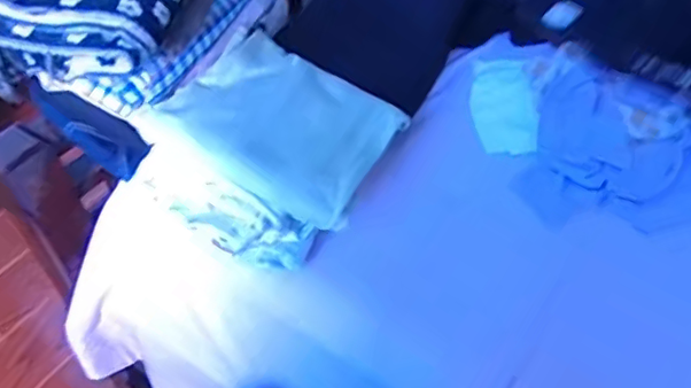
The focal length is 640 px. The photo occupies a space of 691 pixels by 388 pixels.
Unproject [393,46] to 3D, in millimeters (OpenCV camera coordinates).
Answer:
(74, -230, 1002)

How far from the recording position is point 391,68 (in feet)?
3.31

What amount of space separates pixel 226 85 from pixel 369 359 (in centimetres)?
31.6

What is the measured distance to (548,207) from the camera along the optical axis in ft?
2.33

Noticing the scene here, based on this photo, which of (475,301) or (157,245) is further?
(157,245)

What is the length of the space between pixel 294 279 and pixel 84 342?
374mm

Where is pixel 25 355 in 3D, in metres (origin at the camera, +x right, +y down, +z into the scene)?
(-0.631, 0.318, 1.270)

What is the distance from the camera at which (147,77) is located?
0.61m

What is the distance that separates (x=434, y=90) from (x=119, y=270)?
1.568ft

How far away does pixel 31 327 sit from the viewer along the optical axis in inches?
51.65

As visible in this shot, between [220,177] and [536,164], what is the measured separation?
1.200ft

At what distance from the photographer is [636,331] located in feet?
2.02

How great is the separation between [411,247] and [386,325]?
8.5 centimetres

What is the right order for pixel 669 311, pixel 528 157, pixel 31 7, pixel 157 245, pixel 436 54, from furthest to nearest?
pixel 436 54, pixel 157 245, pixel 528 157, pixel 669 311, pixel 31 7

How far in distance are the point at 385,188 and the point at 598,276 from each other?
0.24 m

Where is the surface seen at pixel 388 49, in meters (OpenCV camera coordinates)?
(0.067, -0.225, 1.004)

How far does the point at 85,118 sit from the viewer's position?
764 millimetres

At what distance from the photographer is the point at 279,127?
637 mm

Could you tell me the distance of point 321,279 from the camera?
67.1cm

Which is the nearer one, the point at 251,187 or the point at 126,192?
the point at 251,187

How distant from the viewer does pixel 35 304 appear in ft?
4.42

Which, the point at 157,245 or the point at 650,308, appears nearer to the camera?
the point at 650,308

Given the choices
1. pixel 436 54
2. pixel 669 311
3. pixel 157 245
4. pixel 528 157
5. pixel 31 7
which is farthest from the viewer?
pixel 436 54
